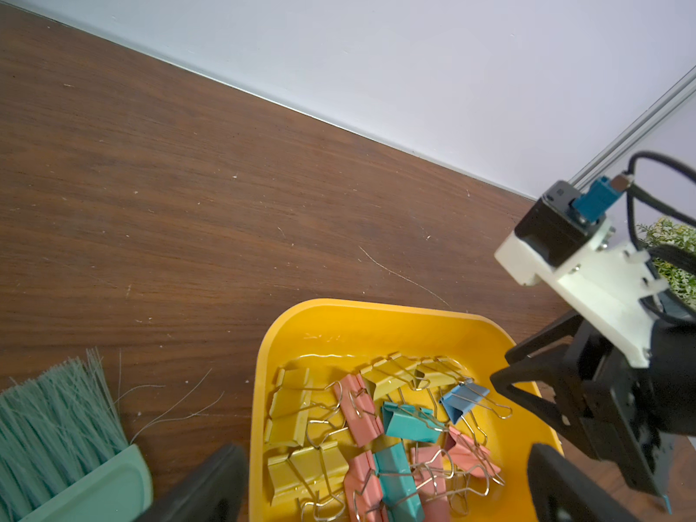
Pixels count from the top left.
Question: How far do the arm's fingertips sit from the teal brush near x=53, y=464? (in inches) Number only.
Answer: 7.9

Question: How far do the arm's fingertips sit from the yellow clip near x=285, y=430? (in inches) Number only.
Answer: 5.7

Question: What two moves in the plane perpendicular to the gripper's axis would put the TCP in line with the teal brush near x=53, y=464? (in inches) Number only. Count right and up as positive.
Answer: -7.2, -2.7

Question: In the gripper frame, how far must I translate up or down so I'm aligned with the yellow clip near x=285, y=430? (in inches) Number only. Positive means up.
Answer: -3.9

